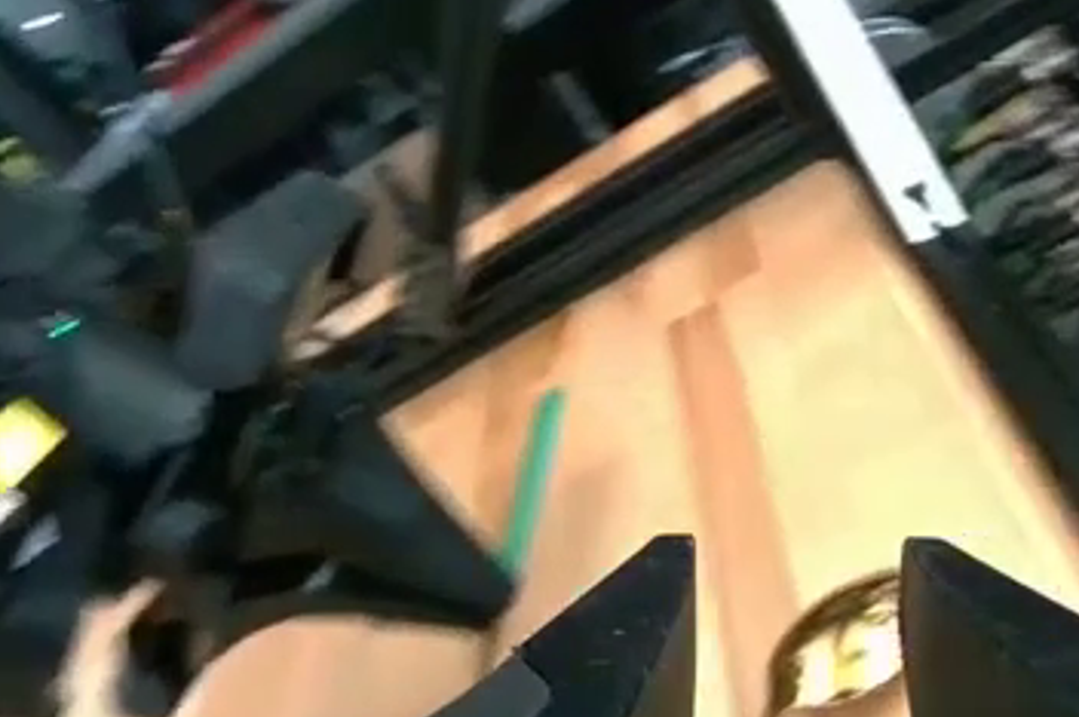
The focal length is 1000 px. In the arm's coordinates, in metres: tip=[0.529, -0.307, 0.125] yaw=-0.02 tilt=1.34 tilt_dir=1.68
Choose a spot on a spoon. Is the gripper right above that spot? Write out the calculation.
Spoon: pixel (838, 654)
Where the gripper would land: below the picture
Offset right in the picture ≈ -0.027 m
Offset up in the picture ≈ 0.082 m
Picture right, in the arm's axes = (cos(yaw), sin(yaw)) = (cos(-0.02), sin(-0.02)) = (1.000, -0.020)
Picture up, in the arm's axes = (-sin(yaw), cos(yaw)) = (0.020, 1.000)
Move = offset right × picture right + offset up × picture up = -0.027 × (1.000, -0.020) + 0.082 × (0.020, 1.000) = (-0.025, 0.083) m
New position = tip + move = (0.529, -0.307) + (-0.025, 0.083) = (0.504, -0.224) m
Length of the move = √((-0.025)² + 0.083²) = 0.087 m
Lined up (within 0.02 m)? 0.087 ≥ 0.02, so no
